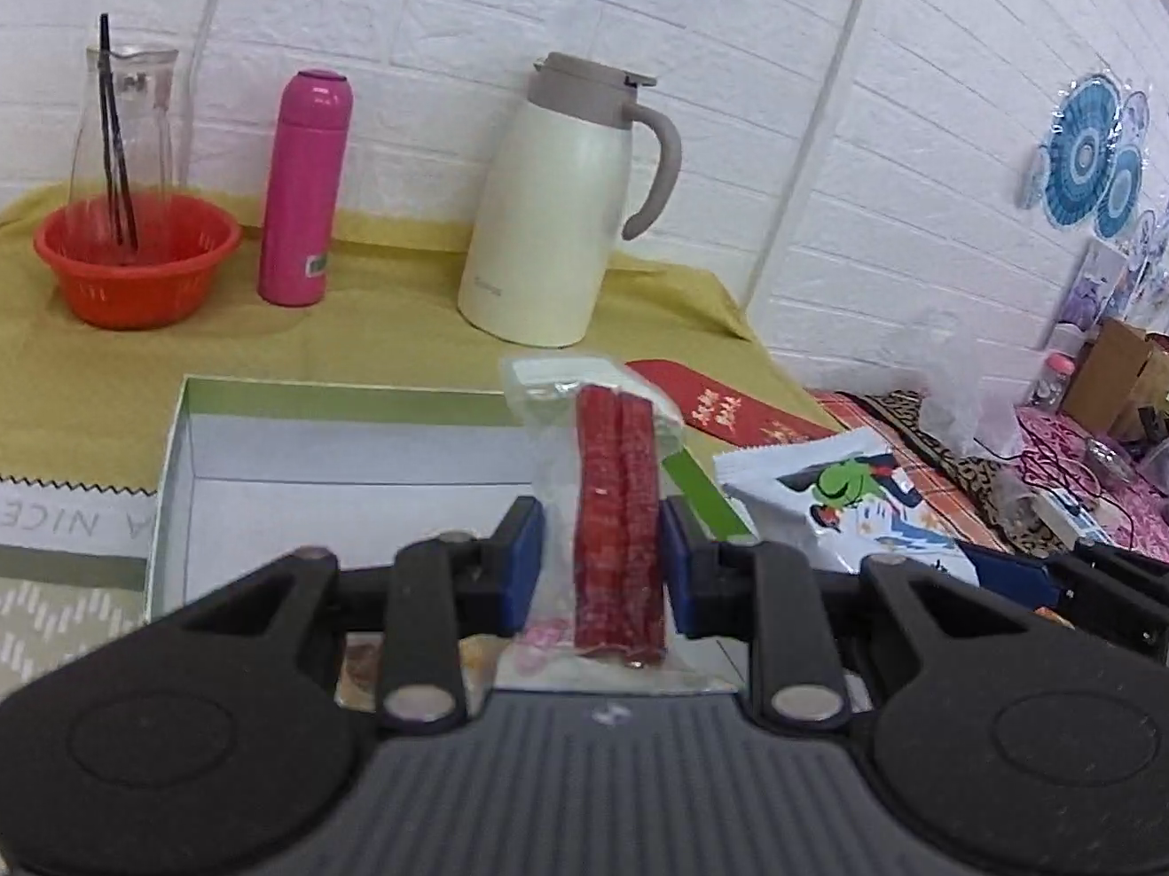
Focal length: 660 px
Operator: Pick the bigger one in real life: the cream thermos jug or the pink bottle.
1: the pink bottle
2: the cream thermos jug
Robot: 2
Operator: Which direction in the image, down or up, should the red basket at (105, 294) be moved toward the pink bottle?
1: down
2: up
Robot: 2
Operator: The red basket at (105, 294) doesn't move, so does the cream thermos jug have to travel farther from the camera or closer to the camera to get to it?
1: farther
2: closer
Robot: 2
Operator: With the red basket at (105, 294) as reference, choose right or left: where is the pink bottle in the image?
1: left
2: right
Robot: 2
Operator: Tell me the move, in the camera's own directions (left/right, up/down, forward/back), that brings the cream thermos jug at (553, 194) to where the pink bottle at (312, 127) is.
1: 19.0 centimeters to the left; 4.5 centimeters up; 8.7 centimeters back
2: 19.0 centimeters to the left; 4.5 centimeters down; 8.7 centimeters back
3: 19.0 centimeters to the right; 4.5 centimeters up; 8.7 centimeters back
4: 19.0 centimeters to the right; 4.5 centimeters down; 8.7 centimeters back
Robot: 1
